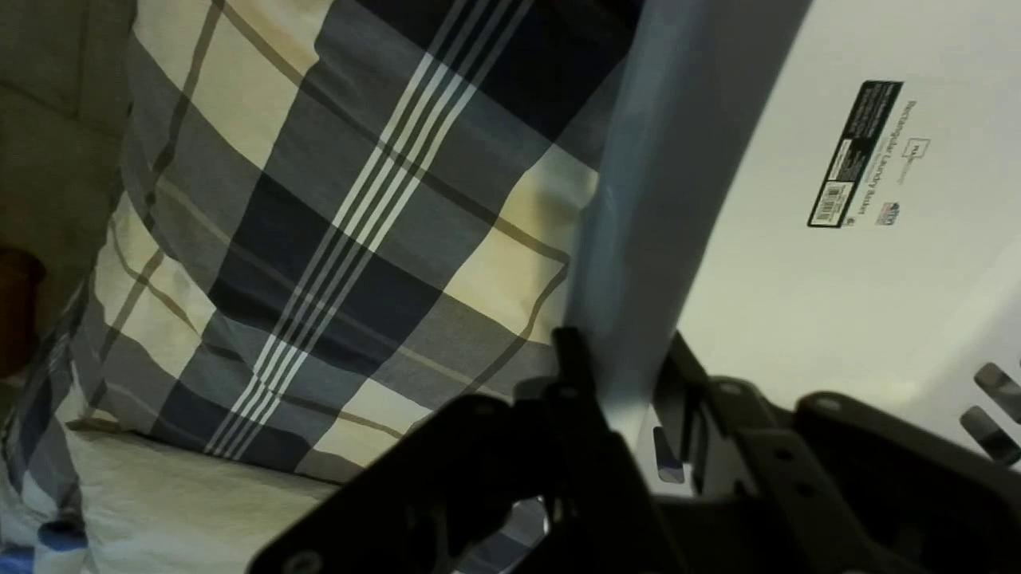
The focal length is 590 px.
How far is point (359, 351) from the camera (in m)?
0.513
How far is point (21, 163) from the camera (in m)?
1.316
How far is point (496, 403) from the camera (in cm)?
12.1
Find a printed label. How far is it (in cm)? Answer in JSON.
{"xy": [854, 155], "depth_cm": 37.6}
